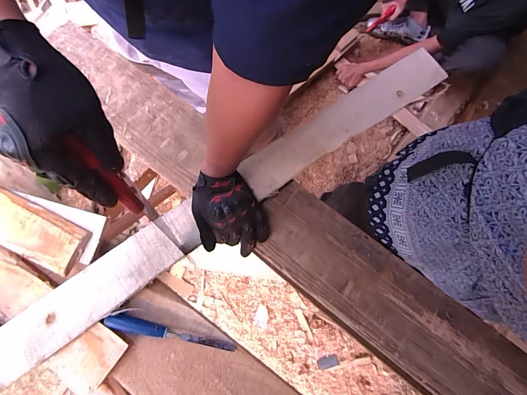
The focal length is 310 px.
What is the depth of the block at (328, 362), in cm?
114.6
